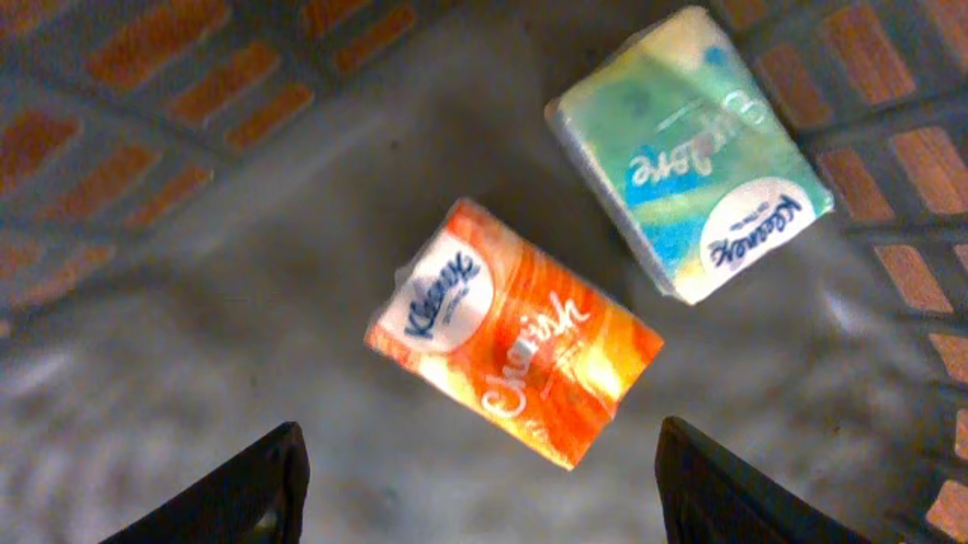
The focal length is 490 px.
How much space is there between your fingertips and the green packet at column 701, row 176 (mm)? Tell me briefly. approx 99 millimeters
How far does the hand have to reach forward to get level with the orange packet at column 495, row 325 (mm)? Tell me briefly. 46 millimeters ahead.
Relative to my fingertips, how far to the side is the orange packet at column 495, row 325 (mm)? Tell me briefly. 4 millimeters right to line up with the orange packet at column 495, row 325.
